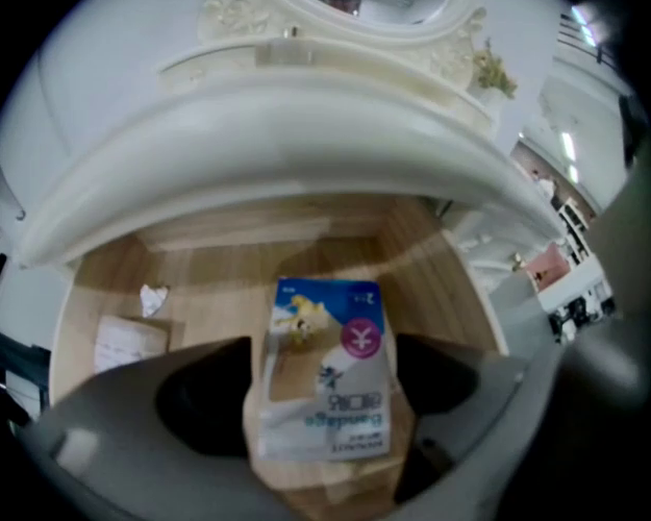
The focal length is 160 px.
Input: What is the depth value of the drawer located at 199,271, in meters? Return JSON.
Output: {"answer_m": 0.131}
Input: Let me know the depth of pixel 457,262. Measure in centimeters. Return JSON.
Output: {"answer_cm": 8.0}
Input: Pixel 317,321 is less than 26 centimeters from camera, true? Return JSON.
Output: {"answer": true}
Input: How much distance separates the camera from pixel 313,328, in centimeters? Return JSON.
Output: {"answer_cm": 10.0}
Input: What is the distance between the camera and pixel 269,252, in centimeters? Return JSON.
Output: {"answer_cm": 14.6}
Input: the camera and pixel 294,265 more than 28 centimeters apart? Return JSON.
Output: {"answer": false}
